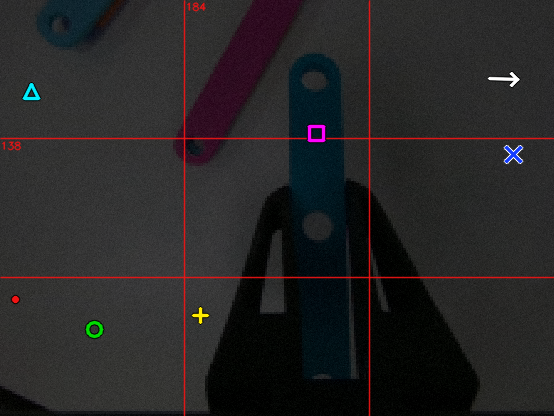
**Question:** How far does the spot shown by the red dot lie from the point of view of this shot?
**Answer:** 0.194 m

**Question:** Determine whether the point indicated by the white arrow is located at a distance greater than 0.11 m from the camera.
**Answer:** Yes

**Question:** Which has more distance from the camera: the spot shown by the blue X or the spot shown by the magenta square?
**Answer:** The spot shown by the blue X

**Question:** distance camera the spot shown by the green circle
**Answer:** 0.197 m

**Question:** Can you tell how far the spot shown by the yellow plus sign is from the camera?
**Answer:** 0.199 m

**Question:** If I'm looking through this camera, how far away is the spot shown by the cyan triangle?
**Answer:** 0.189 m

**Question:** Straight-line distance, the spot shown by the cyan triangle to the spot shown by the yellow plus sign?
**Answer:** 0.141 m

